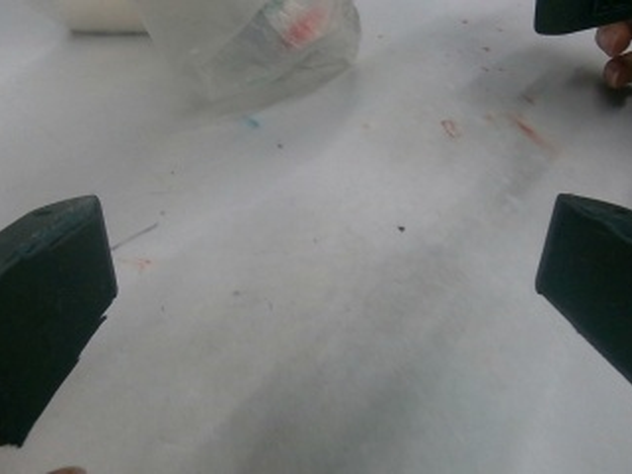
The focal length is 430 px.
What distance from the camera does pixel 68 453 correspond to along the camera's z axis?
11.6 cm

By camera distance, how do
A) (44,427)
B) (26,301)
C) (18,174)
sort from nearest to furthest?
1. (26,301)
2. (44,427)
3. (18,174)

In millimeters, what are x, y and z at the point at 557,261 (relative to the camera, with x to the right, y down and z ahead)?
(46, 5, 82)

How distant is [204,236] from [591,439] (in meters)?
0.151

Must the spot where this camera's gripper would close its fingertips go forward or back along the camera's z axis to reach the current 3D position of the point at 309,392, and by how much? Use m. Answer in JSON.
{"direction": "forward", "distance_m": 0.028}

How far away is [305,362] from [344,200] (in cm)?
7.6

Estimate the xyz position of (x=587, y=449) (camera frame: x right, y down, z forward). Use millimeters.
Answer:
(86, 67, 137)

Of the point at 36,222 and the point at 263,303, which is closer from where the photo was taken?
the point at 36,222

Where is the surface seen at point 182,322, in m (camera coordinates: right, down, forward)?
(-0.045, 0.029, 0.144)

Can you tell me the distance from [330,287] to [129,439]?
8.2cm

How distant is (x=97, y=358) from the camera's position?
133 millimetres

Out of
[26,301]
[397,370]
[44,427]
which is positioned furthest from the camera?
[397,370]

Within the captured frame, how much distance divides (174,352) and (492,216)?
5.76 inches

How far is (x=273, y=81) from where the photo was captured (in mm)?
239

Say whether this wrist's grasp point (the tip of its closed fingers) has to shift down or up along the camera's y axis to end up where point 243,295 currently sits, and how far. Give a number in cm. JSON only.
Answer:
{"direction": "down", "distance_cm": 2.5}

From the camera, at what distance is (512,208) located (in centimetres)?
20.0

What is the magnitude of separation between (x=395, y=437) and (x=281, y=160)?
0.126 m

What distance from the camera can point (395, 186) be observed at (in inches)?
7.83

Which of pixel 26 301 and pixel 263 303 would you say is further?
pixel 263 303

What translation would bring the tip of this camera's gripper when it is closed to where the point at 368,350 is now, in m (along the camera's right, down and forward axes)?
(0.016, 0.043, 0.040)

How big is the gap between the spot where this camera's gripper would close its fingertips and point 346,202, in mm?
83

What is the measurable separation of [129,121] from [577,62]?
0.947 feet

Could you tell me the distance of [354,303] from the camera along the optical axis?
15.8 cm

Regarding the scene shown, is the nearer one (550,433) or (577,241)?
(577,241)

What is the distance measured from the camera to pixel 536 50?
293 millimetres

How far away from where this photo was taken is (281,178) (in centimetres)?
19.3

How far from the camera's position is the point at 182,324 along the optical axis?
144 millimetres
